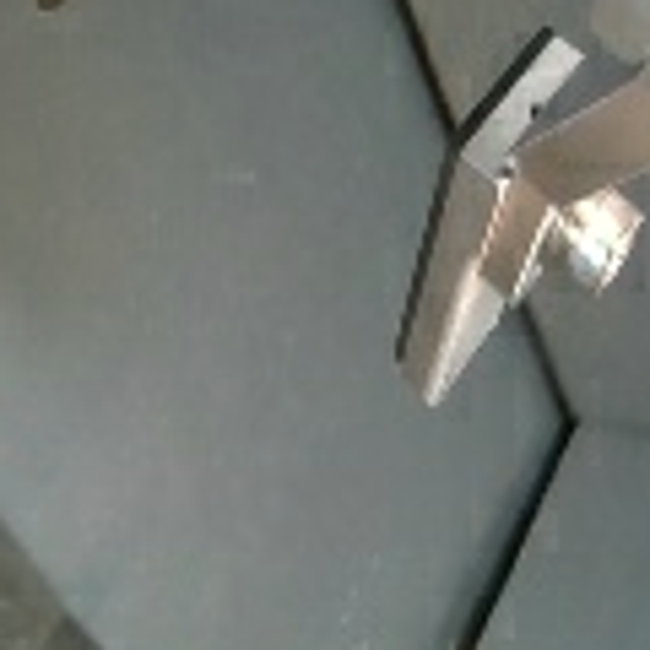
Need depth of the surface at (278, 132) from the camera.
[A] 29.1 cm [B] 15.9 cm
A

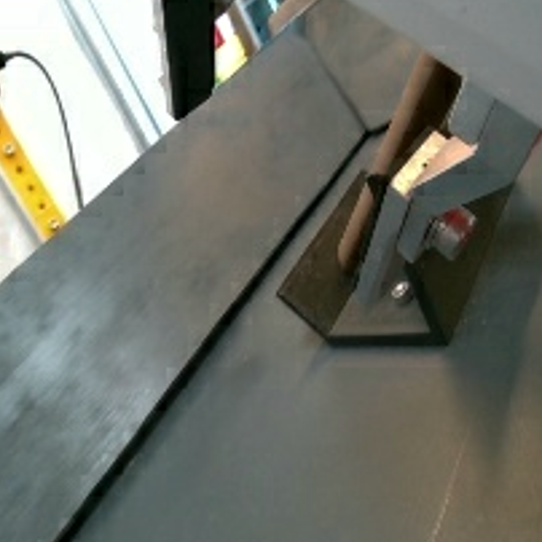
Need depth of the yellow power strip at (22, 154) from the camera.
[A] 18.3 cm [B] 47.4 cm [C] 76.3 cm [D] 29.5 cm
B

